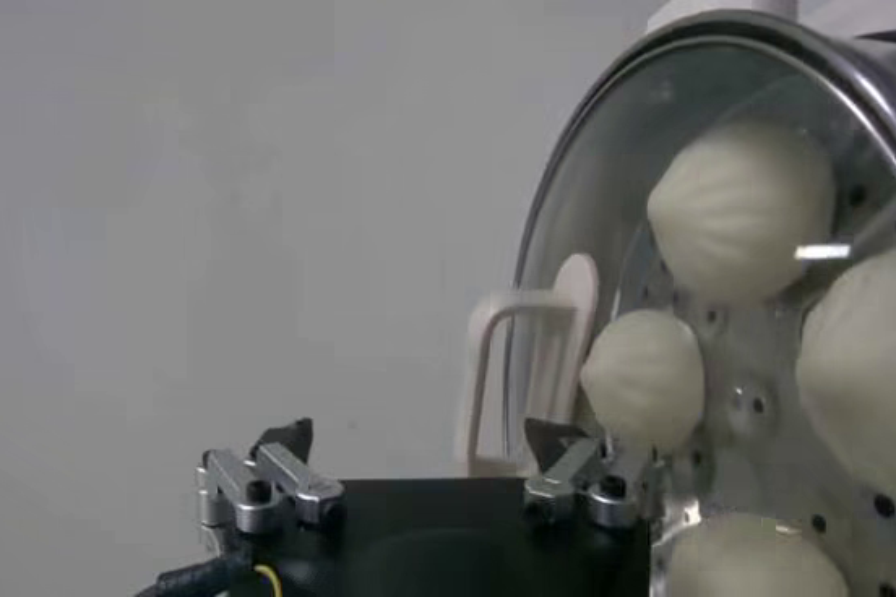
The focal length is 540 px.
> the cream-white dome-shaped baozi at [740, 198], width
6.3 centimeters
> What's the range from the camera to the cream-white dome-shaped baozi at [740, 198]?
21.6 centimeters
